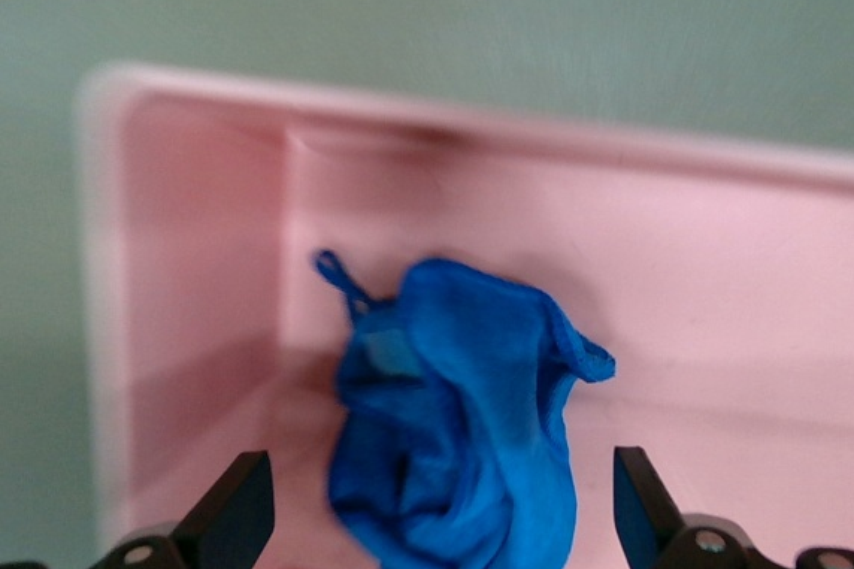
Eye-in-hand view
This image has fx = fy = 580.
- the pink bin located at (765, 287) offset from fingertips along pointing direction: 81 millimeters
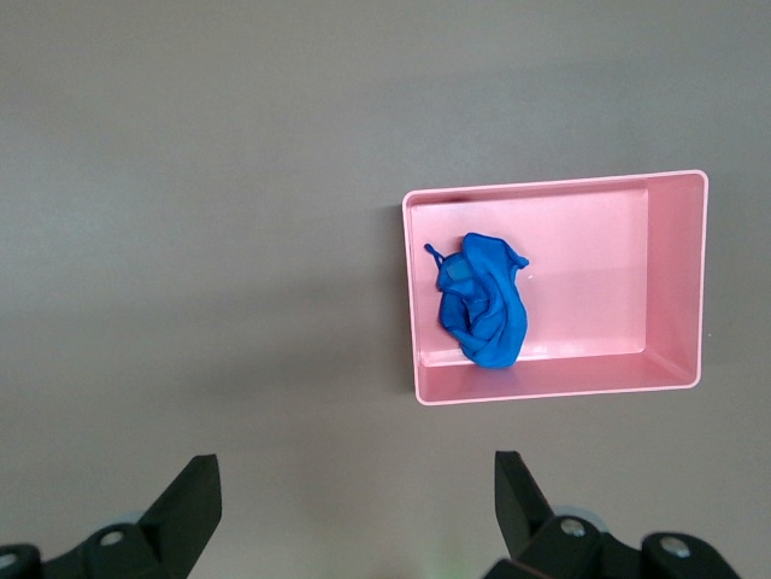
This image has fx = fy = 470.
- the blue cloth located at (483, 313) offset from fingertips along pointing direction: 415 millimeters
